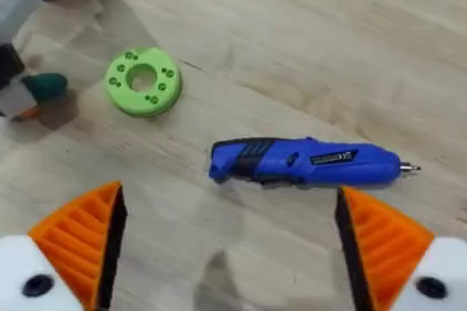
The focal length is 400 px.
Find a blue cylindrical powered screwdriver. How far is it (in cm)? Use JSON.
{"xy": [306, 161], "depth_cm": 42.2}
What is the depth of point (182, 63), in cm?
50.6
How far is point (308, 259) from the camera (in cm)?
43.8
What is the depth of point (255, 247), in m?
0.444
